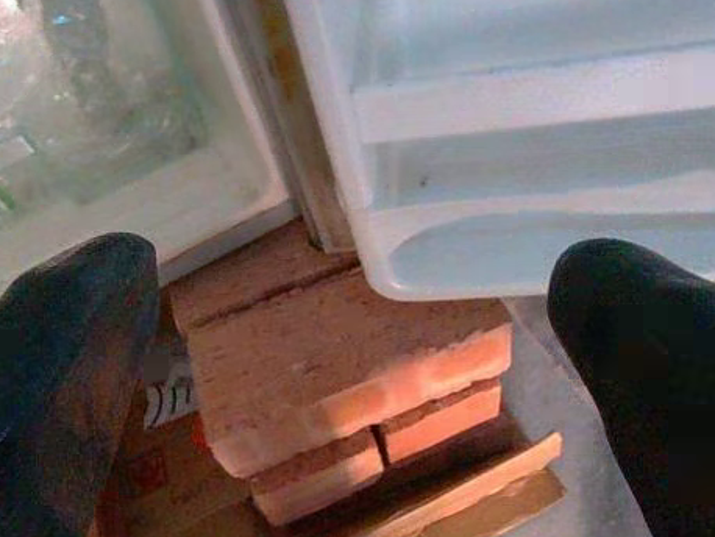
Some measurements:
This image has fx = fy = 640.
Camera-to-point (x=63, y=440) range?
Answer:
6.6 centimetres.
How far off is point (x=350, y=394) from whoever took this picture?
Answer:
42.1 centimetres from the camera.
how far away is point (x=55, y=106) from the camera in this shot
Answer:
Depth: 43.2 centimetres.
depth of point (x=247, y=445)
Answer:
Around 41.9 centimetres.
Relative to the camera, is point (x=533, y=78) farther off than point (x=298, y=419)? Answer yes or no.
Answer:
no
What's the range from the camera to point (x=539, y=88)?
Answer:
Roughly 22.5 centimetres from the viewpoint.
